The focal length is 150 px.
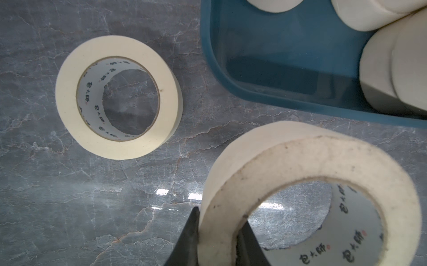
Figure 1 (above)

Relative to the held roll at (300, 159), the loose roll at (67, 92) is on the left in the image.
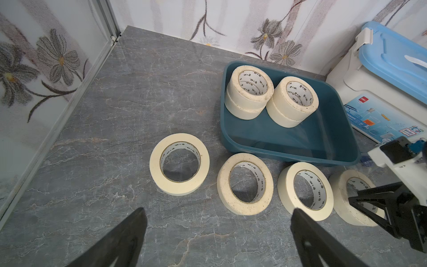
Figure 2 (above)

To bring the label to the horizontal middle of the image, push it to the left.
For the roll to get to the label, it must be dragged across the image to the right.
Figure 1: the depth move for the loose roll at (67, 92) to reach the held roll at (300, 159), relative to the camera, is closer
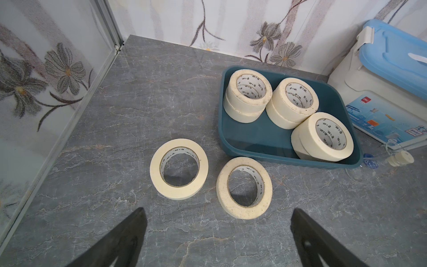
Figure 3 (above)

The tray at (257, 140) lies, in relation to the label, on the left side of it in the image.
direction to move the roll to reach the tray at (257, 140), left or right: right
